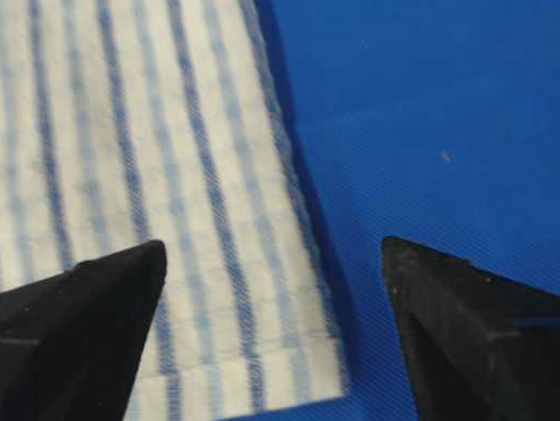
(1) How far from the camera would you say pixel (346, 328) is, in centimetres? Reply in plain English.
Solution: The camera is separated from pixel (346, 328) by 21.8 cm.
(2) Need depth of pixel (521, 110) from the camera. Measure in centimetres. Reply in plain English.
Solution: The camera is separated from pixel (521, 110) by 23.6 cm.
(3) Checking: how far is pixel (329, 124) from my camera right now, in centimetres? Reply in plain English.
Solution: Relative to the camera, pixel (329, 124) sits at a depth of 24.2 cm.
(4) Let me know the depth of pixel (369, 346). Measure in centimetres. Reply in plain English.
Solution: The estimated depth of pixel (369, 346) from the camera is 21.5 cm.
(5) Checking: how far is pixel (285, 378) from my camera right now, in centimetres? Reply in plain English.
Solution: Pixel (285, 378) sits 21.3 cm from the camera.
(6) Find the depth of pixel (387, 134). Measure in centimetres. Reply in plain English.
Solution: The camera's distance to pixel (387, 134) comes out to 23.9 cm.
